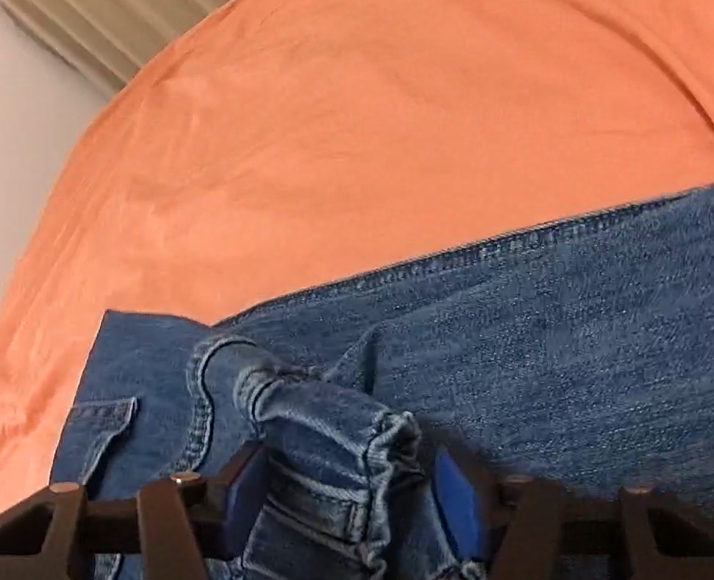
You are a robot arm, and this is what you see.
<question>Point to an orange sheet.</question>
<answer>(432, 46)</answer>
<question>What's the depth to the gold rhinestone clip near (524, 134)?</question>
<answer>I can't find the gold rhinestone clip in this picture.</answer>
